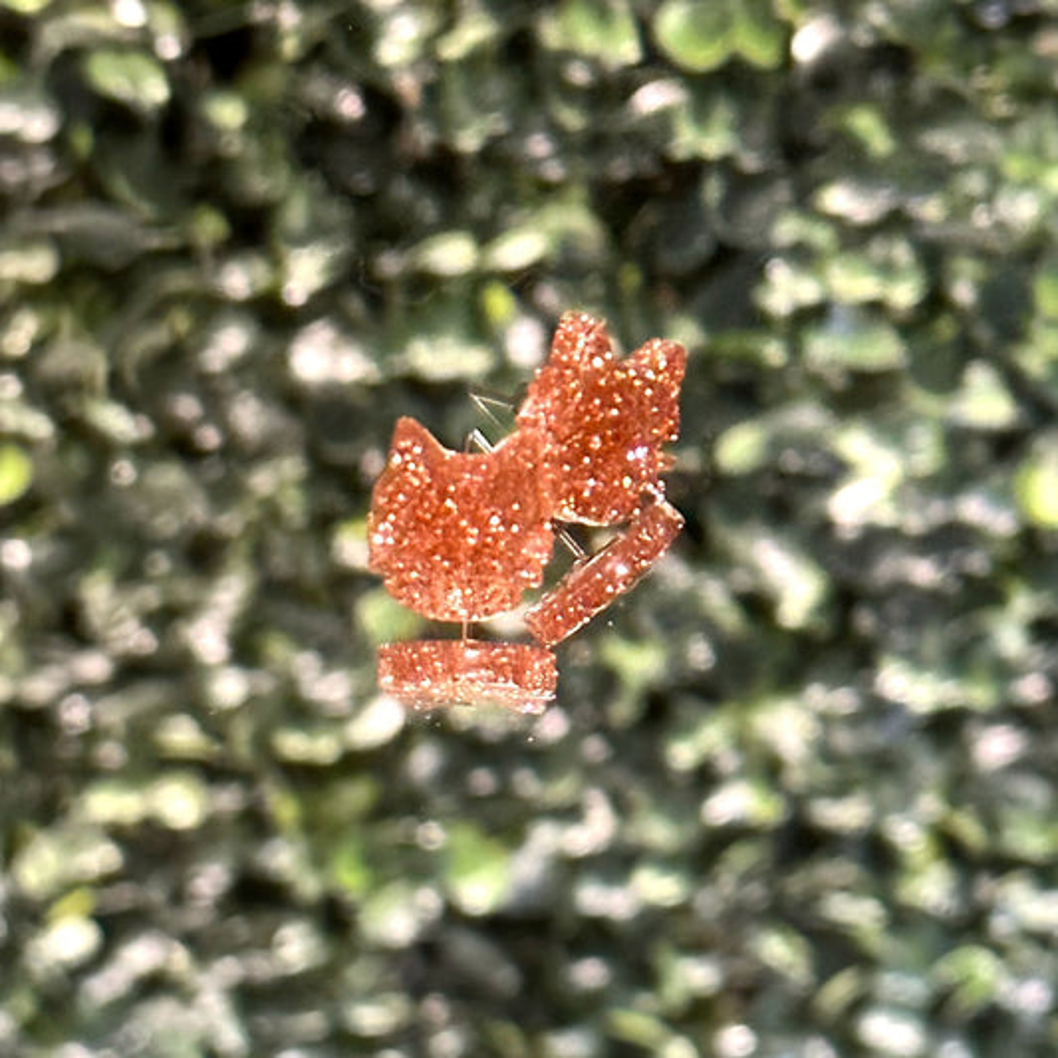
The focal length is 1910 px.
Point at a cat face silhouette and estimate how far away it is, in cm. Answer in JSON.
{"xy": [604, 419], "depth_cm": 14.2}
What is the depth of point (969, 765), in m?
0.157
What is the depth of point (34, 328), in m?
0.147
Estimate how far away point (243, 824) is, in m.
0.155
